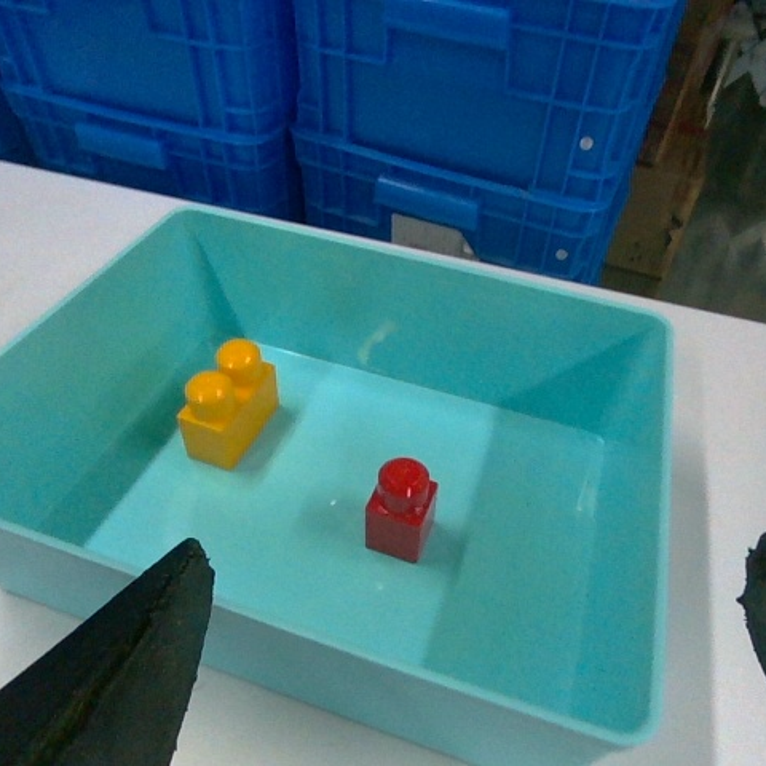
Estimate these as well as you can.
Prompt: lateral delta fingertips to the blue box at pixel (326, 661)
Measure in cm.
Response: Left: 4.1 centimeters

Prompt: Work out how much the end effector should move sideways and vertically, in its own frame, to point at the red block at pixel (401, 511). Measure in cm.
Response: Left: 1.8 centimeters, down: 14.3 centimeters

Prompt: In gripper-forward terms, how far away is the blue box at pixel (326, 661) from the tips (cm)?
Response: Roughly 7.6 centimeters

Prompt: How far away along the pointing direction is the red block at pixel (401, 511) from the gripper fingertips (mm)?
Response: Roughly 177 millimeters

